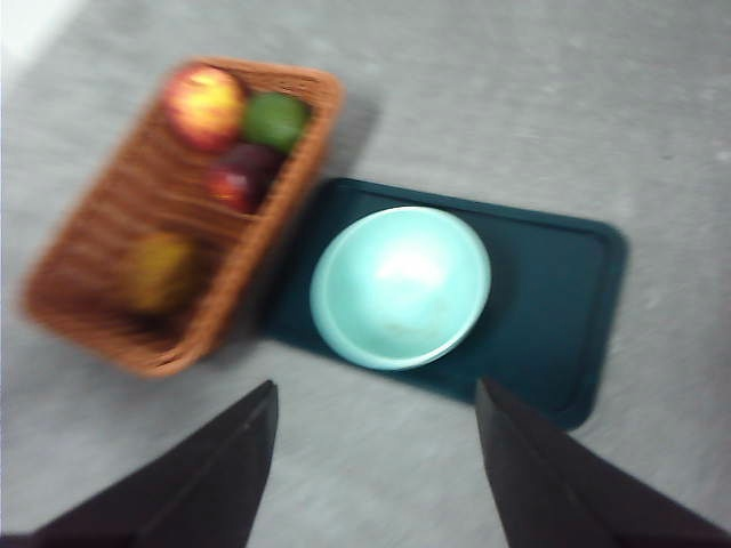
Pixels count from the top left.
Move the end effector until it points at the green fruit at (274, 120) — how far in each direction, sideways and vertical (inches)? Number only. Count right and down as positive.
(-3.5, -1.3)

How far to the left or right of where the gripper is pointing is the bowl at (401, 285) (inches)? Number only. Count right as positive.
0.8

Is the red-and-yellow apple further left than the gripper is? True or false?
true

The yellow-brown fruit, left of the hand or right of it?
left

I need to know whether the dark red fruit at (238, 178) is less than 7 inches from the hand's fingertips. True or false?
false

